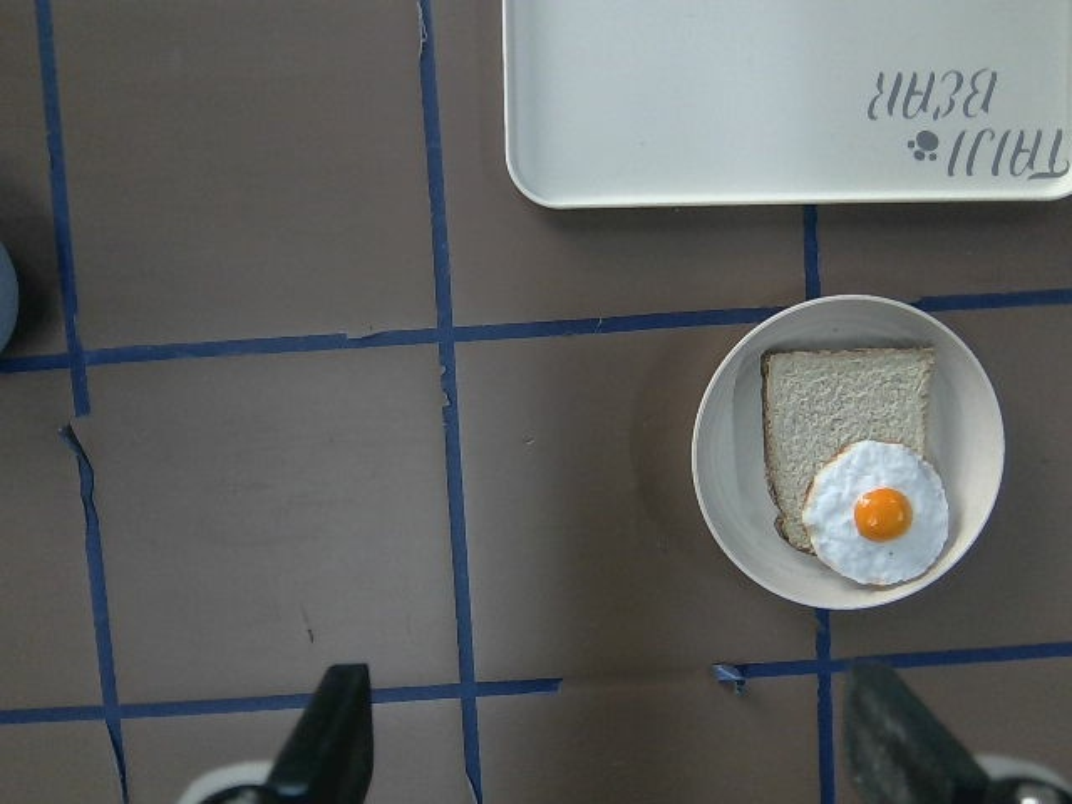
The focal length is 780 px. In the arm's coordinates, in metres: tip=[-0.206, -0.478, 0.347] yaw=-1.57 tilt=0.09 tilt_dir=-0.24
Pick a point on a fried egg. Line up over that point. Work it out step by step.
Fried egg: pixel (876, 510)
Where the gripper would land: (553, 477)
Gap right in the image ≈ 0.201 m
Gap up in the image ≈ -0.021 m
Image right, in the arm's axes = (cos(yaw), sin(yaw)) = (cos(-1.57), sin(-1.57)) = (0.001, -1.000)
Image up, in the arm's axes = (-sin(yaw), cos(yaw)) = (1.000, 0.001)
Move = gap right × image right + gap up × image up = 0.201 × (0.001, -1.000) + (-0.021) × (1.000, 0.001) = (-0.021, -0.201) m
Target = tip + move = (-0.206, -0.478) + (-0.021, -0.201) = (-0.227, -0.679) m
Length of the move = √((-0.021)² + (-0.201)²) = 0.202 m
Lined up before the move (within 0.02 m)? 0.202 ≥ 0.02, so no
